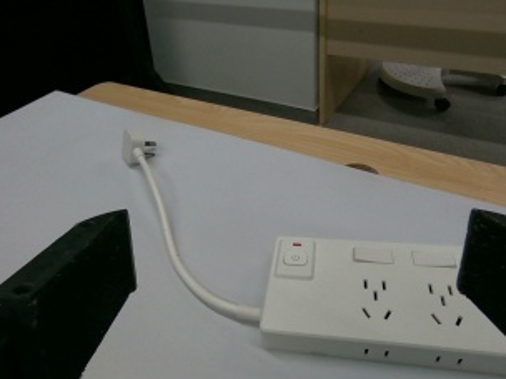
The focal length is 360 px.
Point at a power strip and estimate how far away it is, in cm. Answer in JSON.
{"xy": [367, 303], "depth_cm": 24.6}
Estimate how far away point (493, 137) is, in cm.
152.1
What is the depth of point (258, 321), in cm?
26.3
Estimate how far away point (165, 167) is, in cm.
43.5
